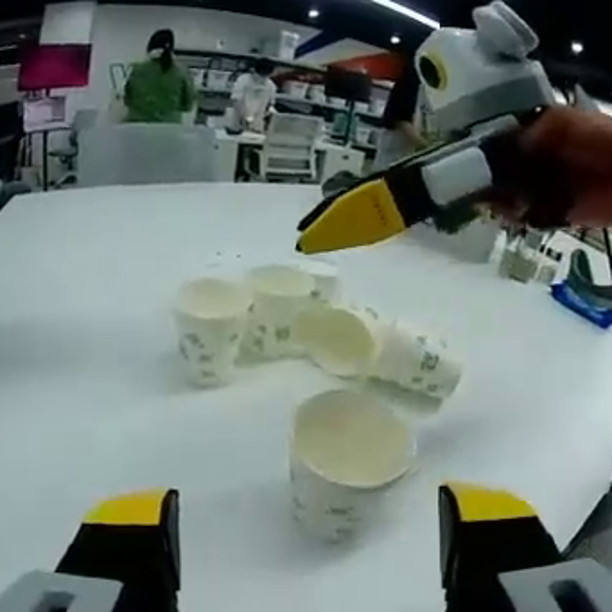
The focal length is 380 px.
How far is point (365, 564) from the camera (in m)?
0.220
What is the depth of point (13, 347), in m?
0.337
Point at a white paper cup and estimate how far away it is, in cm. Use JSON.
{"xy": [210, 309], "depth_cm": 32.4}
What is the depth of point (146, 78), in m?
1.815
